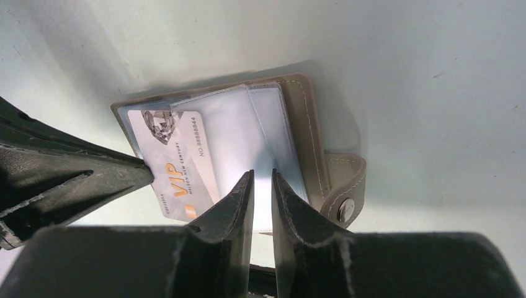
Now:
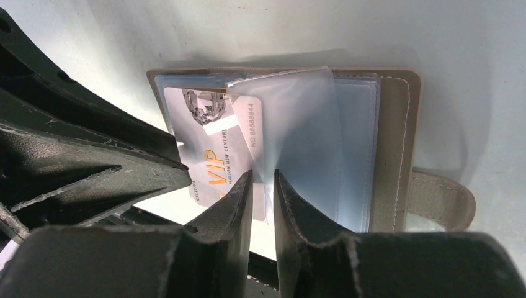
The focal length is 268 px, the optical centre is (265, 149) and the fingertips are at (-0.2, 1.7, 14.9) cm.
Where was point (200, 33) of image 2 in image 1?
[147, 68]
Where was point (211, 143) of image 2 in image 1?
[170, 157]
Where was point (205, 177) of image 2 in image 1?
[170, 189]
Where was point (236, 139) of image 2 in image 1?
[188, 151]
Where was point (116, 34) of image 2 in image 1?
[79, 77]
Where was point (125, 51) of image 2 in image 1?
[89, 91]
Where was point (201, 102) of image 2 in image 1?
[156, 120]
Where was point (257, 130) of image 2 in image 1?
[202, 140]
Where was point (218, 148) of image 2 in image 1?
[175, 160]
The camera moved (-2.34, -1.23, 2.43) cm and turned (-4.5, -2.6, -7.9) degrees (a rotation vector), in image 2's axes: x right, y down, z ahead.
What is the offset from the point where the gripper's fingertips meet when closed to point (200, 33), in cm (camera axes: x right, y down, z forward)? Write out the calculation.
Same point in image 1: (147, 68)
Lens distortion: small
Without the rotation = (147, 68) rotated by (4.5, 2.6, 7.9) degrees = (172, 31)
Shift in x = 172 - 200 = -28 px
Pixels from centre = 172 - 265 = -93 px
Depth = (focal length * move right - pixels from centre * move ahead) / shift = (268 * (-2.34) - (-93) * 2.43) / (-28) = (-627.12 - (-225.99)) / (-28) = -401.13 / (-28) = 14.3 cm
Right of the camera = (x - centre x) * depth / focal length = (200 - 265) * 14.3 / 268 = -3.5 cm
Down from the camera = (y - centre y) * depth / focal length = (33 - 149) * 14.3 / 268 = -6.2 cm
Offset = (right, down, depth) - fingertips = (-3.5, -6.2, 14.3) - (-0.2, 1.7, 14.9) = (-3.3, -7.9, -0.6) cm
Between the fingers? no
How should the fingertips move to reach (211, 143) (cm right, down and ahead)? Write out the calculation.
Same point in image 1: (170, 157)
Lens distortion: small
Without the rotation = (170, 157) rotated by (4.5, 2.6, 7.9) degrees = (184, 124)
Shift in x = 184 - 211 = -27 px
Pixels from centre = 184 - 265 = -81 px
Depth = (focal length * move right - pixels from centre * move ahead) / shift = (268 * (-2.34) - (-81) * 2.43) / (-27) = (-627.12 - (-196.83)) / (-27) = -430.29 / (-27) = 15.9 cm
Right of the camera = (x - centre x) * depth / focal length = (211 - 265) * 15.9 / 268 = -3.2 cm
Down from the camera = (y - centre y) * depth / focal length = (143 - 149) * 15.9 / 268 = -0.4 cm
Offset = (right, down, depth) - fingertips = (-3.2, -0.4, 15.9) - (-0.2, 1.7, 14.9) = (-3.0, -2.1, 1.0) cm
Between the fingers? no
